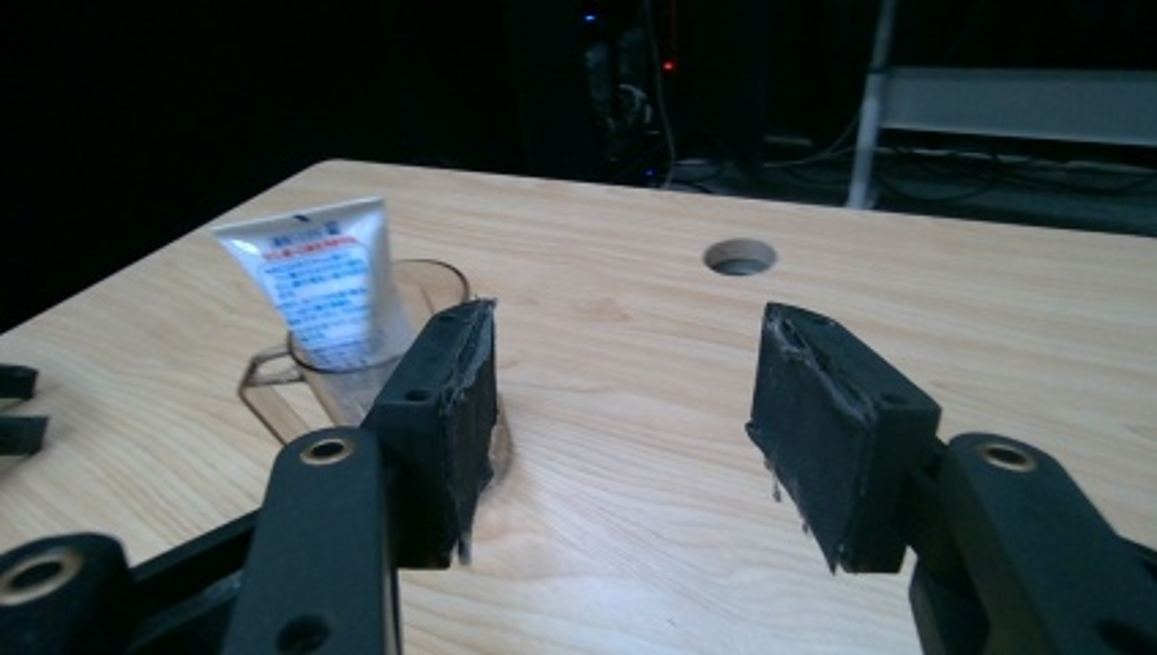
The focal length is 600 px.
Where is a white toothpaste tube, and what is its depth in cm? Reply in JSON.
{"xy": [312, 252], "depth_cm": 21.1}
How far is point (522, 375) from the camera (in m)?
0.353
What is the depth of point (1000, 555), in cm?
5.3
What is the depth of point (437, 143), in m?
1.434
